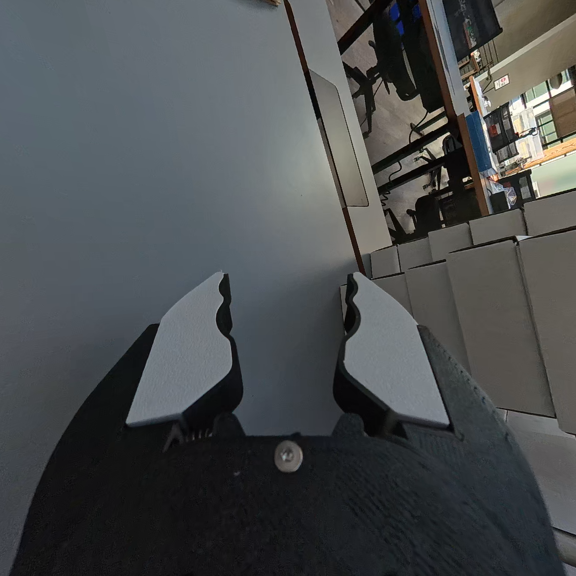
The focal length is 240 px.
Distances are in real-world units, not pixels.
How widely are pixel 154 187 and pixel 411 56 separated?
197.5 cm

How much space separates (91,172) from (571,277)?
0.370 meters

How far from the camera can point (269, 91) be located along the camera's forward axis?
35.0 cm

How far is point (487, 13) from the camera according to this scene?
67.63 inches

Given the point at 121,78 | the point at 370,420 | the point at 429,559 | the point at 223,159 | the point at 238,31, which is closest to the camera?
the point at 429,559

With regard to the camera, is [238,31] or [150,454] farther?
[238,31]

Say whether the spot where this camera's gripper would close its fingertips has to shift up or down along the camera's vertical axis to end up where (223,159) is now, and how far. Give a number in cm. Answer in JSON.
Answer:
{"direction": "up", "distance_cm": 13.9}

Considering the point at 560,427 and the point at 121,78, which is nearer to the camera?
the point at 560,427

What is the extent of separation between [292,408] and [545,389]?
0.229 meters

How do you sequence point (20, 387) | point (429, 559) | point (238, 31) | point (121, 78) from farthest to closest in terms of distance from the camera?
point (238, 31) > point (121, 78) > point (20, 387) > point (429, 559)

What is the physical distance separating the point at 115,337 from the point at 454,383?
0.208 meters

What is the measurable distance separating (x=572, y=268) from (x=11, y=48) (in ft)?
1.405

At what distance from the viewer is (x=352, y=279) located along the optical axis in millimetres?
117

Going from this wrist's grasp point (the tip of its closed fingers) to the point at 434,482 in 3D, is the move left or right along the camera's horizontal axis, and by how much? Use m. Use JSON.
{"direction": "right", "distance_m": 0.028}

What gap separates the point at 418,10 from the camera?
1.450m

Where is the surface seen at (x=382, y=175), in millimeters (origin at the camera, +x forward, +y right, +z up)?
(2509, 983, 1167)

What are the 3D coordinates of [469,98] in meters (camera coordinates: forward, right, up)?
(3.199, 2.397, 2.512)

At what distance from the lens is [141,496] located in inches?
1.74

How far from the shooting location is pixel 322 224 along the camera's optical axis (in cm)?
38.4

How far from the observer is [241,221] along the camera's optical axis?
278 millimetres

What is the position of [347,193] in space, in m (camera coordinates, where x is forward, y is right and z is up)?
(0.456, 0.112, 0.177)

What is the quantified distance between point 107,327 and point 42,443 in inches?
2.90

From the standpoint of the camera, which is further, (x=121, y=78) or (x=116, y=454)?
(x=121, y=78)

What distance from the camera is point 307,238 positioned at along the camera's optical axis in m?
0.352

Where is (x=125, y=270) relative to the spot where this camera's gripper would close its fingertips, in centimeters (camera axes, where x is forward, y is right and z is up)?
(4.6, -12.9, 0.6)

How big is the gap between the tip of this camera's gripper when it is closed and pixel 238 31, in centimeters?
39.4

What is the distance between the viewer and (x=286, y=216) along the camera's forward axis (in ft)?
1.083
